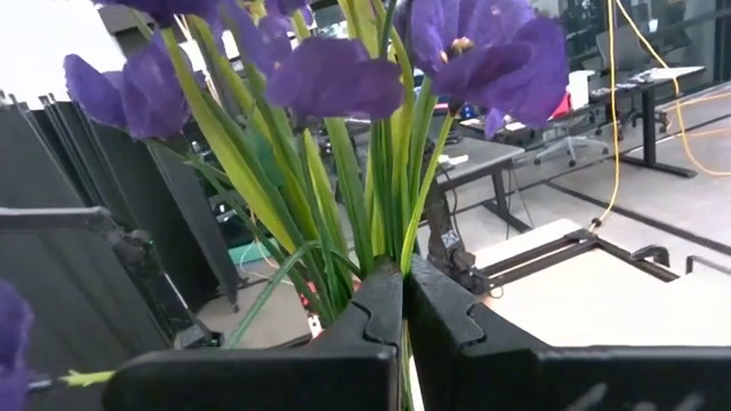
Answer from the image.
Q1. Roughly how far is the point at (117,167) from the point at (513,265) in the actual scene?
A1. 2.51m

Q2. Depth-wise, the point at (513,265) or the point at (411,266): which comes first?
A2. the point at (411,266)

Q3. Tell me by how much the point at (704,166) is farther from the camera than the point at (117,167).
A3. 0.42m

Q4. Is the point at (98,304) more distant from the camera than 1m?
A4. yes

Q5. How far does the point at (484,193) lie from the point of view of this shot?
A5. 3.51m

Q6. So how far away from us is the point at (182,180) in this picture?
A6. 2.64m

Q7. Distance from the point at (484,193) to the point at (704,166)?
A7. 1.65m

